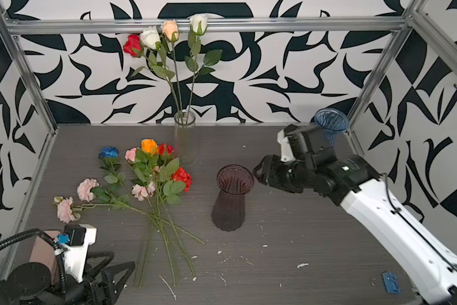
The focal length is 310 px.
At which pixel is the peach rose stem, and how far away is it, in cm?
(170, 29), 88.4 cm
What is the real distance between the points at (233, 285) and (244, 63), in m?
0.71
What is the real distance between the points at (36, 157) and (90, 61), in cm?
43.3
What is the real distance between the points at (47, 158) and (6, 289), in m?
0.83
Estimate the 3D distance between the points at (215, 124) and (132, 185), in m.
0.47
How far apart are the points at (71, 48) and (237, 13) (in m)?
0.55
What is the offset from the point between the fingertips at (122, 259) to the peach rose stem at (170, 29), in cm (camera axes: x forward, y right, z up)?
25.7, 8.1, 56.2
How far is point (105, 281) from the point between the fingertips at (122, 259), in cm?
8.9
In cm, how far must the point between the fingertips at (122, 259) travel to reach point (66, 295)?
13.2
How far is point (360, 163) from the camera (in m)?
0.53
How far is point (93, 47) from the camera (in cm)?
103.5
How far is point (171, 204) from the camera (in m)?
1.01
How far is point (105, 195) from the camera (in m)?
0.99
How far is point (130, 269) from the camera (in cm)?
59.4
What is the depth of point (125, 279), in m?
0.58
